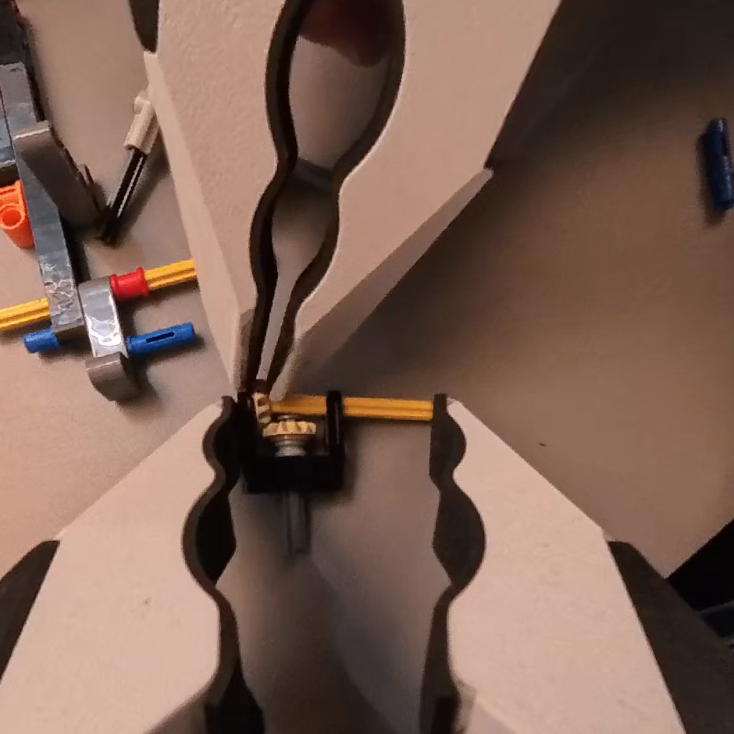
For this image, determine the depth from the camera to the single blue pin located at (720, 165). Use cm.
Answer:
17.6 centimetres
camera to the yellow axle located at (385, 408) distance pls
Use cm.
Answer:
14.9 centimetres
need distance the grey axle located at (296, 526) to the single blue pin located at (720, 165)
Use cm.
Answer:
14.1 centimetres
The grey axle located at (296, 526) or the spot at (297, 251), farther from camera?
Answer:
The spot at (297, 251)
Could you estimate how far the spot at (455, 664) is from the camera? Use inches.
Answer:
2.7 inches
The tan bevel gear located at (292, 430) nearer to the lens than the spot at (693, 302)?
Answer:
Yes
